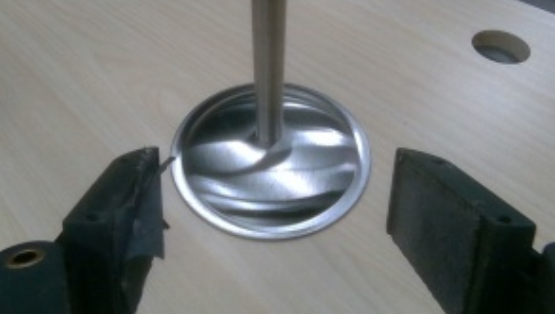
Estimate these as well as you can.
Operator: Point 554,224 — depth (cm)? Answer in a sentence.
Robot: The camera is separated from point 554,224 by 28.3 centimetres.
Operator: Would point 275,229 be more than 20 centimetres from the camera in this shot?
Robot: Yes
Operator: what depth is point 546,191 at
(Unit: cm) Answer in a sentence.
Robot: In camera coordinates, point 546,191 has a depth of 29.7 centimetres.
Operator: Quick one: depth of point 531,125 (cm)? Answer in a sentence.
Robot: The camera is separated from point 531,125 by 33.5 centimetres.
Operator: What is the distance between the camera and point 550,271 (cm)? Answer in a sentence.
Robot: Measured from the camera, point 550,271 is 6.7 centimetres away.
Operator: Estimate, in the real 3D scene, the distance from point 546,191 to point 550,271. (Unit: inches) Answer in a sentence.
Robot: Point 546,191 and point 550,271 are 10.6 inches apart.
